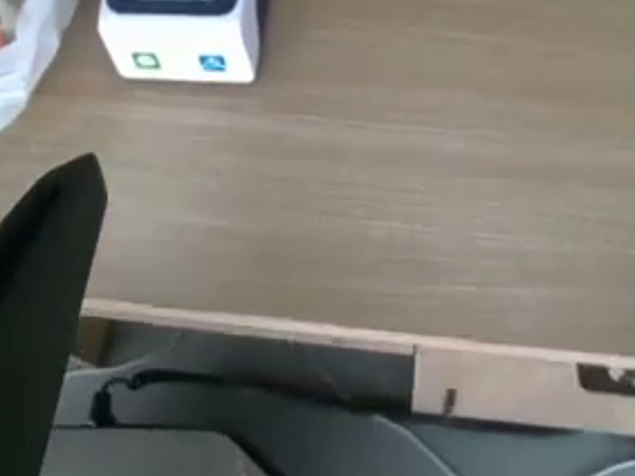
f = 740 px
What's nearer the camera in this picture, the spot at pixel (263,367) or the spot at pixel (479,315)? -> It looks like the spot at pixel (479,315) is nearer.
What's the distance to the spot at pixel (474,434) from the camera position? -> Close to 1.136 metres.
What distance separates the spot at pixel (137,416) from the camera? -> Looks like 1.124 metres.
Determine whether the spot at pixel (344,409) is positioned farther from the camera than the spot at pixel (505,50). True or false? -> true
